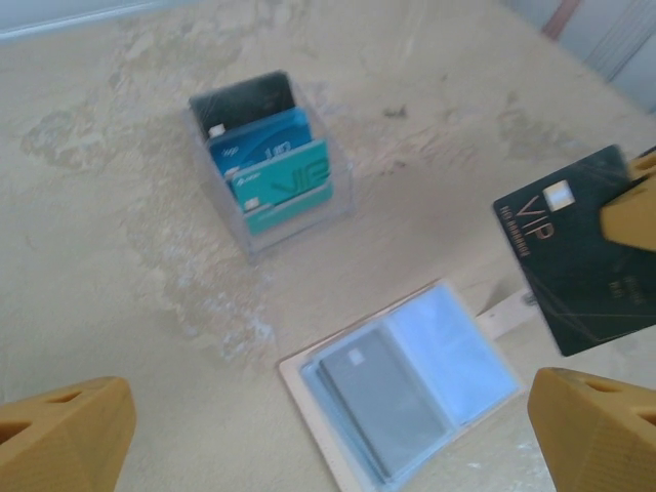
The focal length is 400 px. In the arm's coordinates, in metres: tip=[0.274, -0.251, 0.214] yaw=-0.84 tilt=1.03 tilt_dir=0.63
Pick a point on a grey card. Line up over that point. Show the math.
Grey card: at (374, 395)
Spot straight below the gripper: (277, 457)
Gap right in the image ≈ 0.066 m
Gap up in the image ≈ 0.040 m
Image right, in the arm's axes = (cos(yaw), sin(yaw)) = (cos(-0.84), sin(-0.84)) = (0.667, -0.745)
Image up, in the arm's axes = (-sin(yaw), cos(yaw)) = (0.745, 0.667)
Move = gap right · image right + gap up · image up = 0.066 · (0.667, -0.745) + 0.040 · (0.745, 0.667) = (0.074, -0.022) m
Target = tip + move = (0.274, -0.251) + (0.074, -0.022) = (0.348, -0.273) m
Distance to move = √(0.074² + (-0.022)²) = 0.077 m
Lined up to begin with (within 0.02 m)? 0.077 ≥ 0.02, so no
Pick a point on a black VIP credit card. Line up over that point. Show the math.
Black VIP credit card: at (579, 261)
Spot straight below the gripper: (277, 457)
Gap right in the image ≈ 0.119 m
Gap up in the image ≈ 0.067 m
Image right, in the arm's axes = (cos(yaw), sin(yaw)) = (cos(-0.84), sin(-0.84)) = (0.667, -0.745)
Image up, in the arm's axes = (-sin(yaw), cos(yaw)) = (0.745, 0.667)
Move = gap right · image right + gap up · image up = 0.119 · (0.667, -0.745) + 0.067 · (0.745, 0.667) = (0.129, -0.044) m
Target = tip + move = (0.274, -0.251) + (0.129, -0.044) = (0.403, -0.295) m
Distance to move = √(0.129² + (-0.044)²) = 0.136 m
Lined up to begin with (within 0.02 m)? 0.136 ≥ 0.02, so no
